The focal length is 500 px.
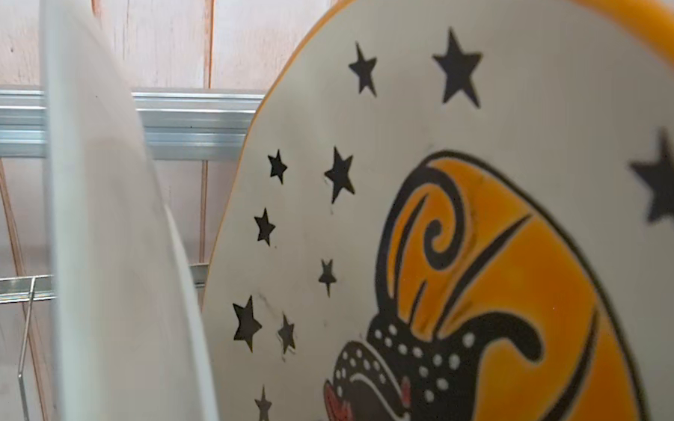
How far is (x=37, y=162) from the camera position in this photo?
0.305 meters

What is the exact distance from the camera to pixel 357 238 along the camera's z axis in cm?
14.2

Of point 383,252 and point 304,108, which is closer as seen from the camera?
point 383,252

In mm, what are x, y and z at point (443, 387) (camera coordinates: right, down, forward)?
(21, 35, 113)

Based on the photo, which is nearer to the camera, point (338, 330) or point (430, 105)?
point (430, 105)

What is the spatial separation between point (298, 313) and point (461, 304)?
0.073 metres

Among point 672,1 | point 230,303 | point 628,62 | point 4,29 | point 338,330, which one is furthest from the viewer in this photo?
point 672,1

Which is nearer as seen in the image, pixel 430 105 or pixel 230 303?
pixel 430 105

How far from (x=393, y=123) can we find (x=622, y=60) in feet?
0.183

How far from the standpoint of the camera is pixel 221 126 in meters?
0.291

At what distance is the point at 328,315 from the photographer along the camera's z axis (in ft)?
0.509

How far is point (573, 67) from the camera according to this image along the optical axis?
81 millimetres

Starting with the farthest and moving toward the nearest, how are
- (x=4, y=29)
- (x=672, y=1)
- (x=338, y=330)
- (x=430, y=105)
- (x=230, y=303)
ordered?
1. (x=672, y=1)
2. (x=4, y=29)
3. (x=230, y=303)
4. (x=338, y=330)
5. (x=430, y=105)

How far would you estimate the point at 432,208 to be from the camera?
0.118m

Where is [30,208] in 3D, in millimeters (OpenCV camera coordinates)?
(-219, -2, 319)

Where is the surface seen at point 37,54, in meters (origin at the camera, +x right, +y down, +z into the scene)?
(-0.182, -0.091, 0.276)

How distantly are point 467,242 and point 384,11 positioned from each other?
1.99 inches

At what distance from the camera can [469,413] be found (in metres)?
0.107

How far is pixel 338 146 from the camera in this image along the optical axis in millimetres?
147

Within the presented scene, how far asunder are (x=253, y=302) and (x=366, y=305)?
73 mm

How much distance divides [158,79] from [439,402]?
260 mm

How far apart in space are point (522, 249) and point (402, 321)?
0.037 metres

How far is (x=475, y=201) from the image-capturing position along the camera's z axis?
0.107 metres
